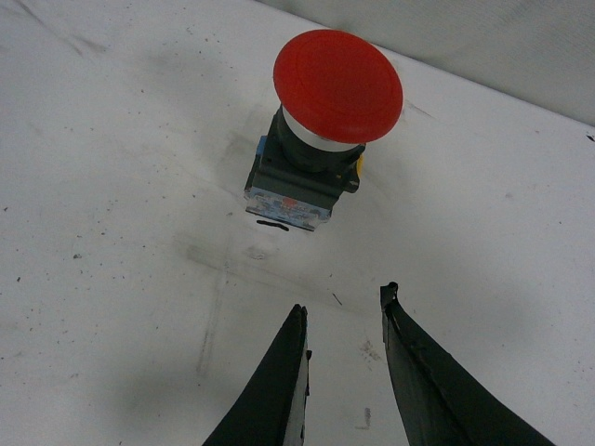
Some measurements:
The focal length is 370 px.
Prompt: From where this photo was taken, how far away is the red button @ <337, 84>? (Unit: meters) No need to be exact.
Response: 0.10 m.

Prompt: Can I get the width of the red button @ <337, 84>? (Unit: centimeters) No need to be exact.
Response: 4 cm.

